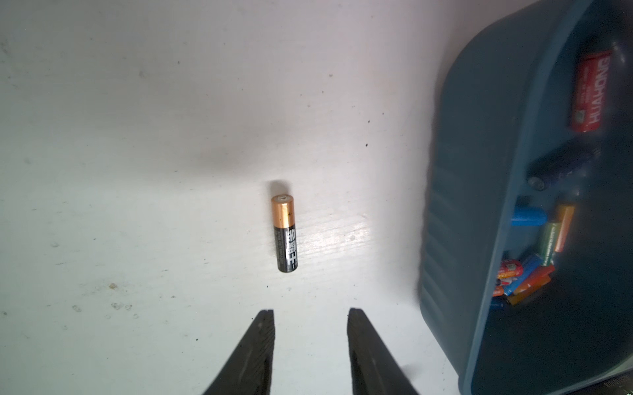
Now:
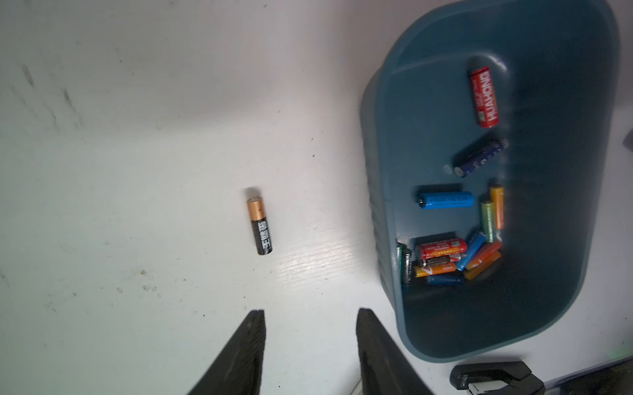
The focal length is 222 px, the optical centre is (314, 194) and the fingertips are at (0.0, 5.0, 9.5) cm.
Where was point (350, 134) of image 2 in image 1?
[418, 120]
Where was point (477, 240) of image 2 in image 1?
[531, 263]
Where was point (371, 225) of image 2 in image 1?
[420, 239]
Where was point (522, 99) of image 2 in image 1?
[623, 103]
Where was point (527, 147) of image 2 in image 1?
[618, 162]
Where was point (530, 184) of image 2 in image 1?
[608, 205]
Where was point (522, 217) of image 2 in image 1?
[587, 241]
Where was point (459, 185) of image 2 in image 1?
[527, 198]
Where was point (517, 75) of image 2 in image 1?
[629, 70]
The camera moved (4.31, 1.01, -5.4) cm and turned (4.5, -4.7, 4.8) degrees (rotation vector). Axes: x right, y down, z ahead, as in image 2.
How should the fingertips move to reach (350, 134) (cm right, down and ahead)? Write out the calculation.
Match in image 1: (418, 120)
Lens distortion: small
Without the rotation = (418, 120) rotated by (-4.5, 4.7, -4.8) degrees = (432, 127)
Parallax in x = 432 - 350 = 82 px
Pixels from centre = 432 - 314 = 118 px
Depth = (focal length * move right - pixels from centre * move ahead) / parallax = (222 * 4.31 - 118 * (-5.4)) / 82 = (956.82 - (-637.2)) / 82 = 1594.02 / 82 = 19.4 cm
Right of the camera ≈ 3.2 cm
Down from the camera ≈ -5.0 cm
From the fingertips = (right, down, depth) - fingertips = (3.2, -5.0, 19.4) - (0.0, 5.0, 9.5) = (3.2, -10.0, 9.9) cm
Between the fingers? no
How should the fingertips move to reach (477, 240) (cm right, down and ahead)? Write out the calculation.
Match in image 1: (531, 263)
Lens distortion: small
Without the rotation = (531, 263) rotated by (-4.5, 4.7, -4.8) degrees = (583, 268)
Parallax in x = 583 - 477 = 106 px
Pixels from centre = 583 - 314 = 269 px
Depth = (focal length * move right - pixels from centre * move ahead) / parallax = (222 * 4.31 - 269 * (-5.4)) / 106 = (956.82 - (-1452.6)) / 106 = 2409.42 / 106 = 22.7 cm
Right of the camera ≈ 16.8 cm
Down from the camera ≈ 4.4 cm
From the fingertips = (right, down, depth) - fingertips = (16.8, 4.4, 22.7) - (0.0, 5.0, 9.5) = (16.8, -0.6, 13.2) cm
Between the fingers? no
